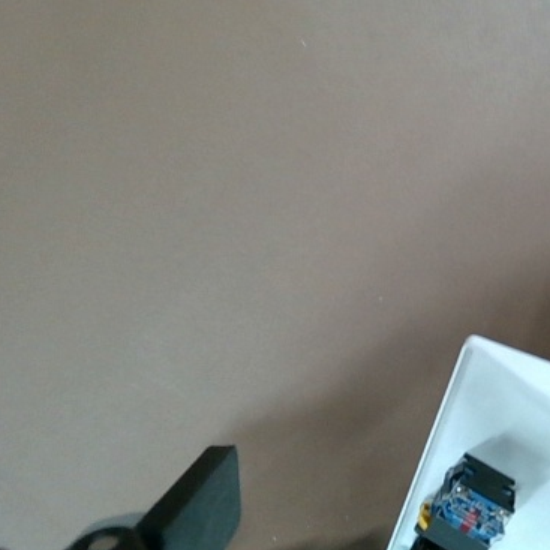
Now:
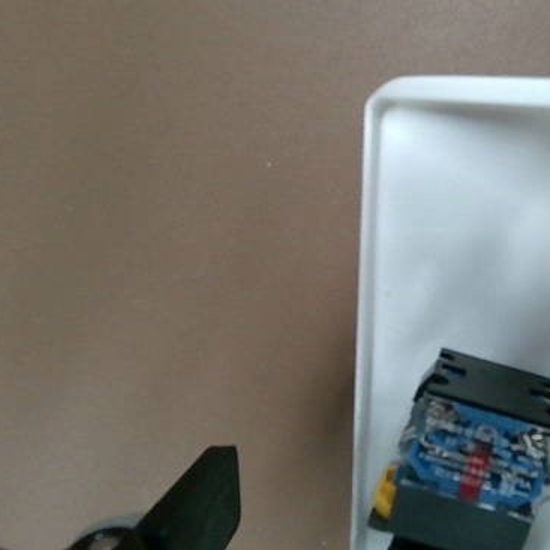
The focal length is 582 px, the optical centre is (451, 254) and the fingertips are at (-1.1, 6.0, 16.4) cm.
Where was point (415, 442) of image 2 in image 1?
[447, 501]
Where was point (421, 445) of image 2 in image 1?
[449, 502]
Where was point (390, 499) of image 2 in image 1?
[427, 521]
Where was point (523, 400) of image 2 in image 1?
[499, 492]
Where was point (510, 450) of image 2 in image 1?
[488, 515]
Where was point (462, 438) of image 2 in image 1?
[469, 505]
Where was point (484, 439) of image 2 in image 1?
[478, 508]
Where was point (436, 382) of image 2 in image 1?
[462, 477]
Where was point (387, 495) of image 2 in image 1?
[425, 518]
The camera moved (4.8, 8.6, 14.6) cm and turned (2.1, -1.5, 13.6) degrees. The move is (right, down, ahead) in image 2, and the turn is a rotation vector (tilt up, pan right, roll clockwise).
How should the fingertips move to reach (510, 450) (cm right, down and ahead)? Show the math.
Match in image 1: (488, 515)
Lens distortion: small
Corrected for the turn = (488, 515) rotated by (-2.1, 1.5, -13.6) degrees = (568, 524)
Parallax in y = 524 - 450 = 74 px
Pixels from centre = 524 - 254 = 270 px
Depth = (focal length × move down - pixels from centre × move ahead) / parallax = (582 × 8.6 - 270 × 14.6) / 74 = (5005.2 - 3942) / 74 = 1063.2 / 74 = 14.4 cm
Right of the camera = (x - centre x) × depth / focal length = (510 - 451) × 14.4 / 582 = 1.5 cm
Down from the camera = (y - centre y) × depth / focal length = (450 - 254) × 14.4 / 582 = 4.8 cm
Offset = (right, down, depth) - fingertips = (1.5, 4.8, 14.4) - (-1.1, 6.0, 16.4) = (2.6, -1.2, -2.0) cm
Between the fingers? maybe
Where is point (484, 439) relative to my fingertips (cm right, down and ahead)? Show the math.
Match in image 1: (478, 508)
Lens distortion: small
Corrected for the turn = (478, 508) rotated by (-2.1, 1.5, -13.6) degrees = (556, 519)
Parallax in y = 519 - 439 = 80 px
Pixels from centre = 519 - 254 = 265 px
Depth = (focal length × move down - pixels from centre × move ahead) / parallax = (582 × 8.6 - 265 × 14.6) / 80 = (5005.2 - 3869) / 80 = 1136.2 / 80 = 14.2 cm
Right of the camera = (x - centre x) × depth / focal length = (484 - 451) × 14.2 / 582 = 0.8 cm
Down from the camera = (y - centre y) × depth / focal length = (439 - 254) × 14.2 / 582 = 4.5 cm
Offset = (right, down, depth) - fingertips = (0.8, 4.5, 14.2) - (-1.1, 6.0, 16.4) = (1.9, -1.5, -2.2) cm
Between the fingers? maybe
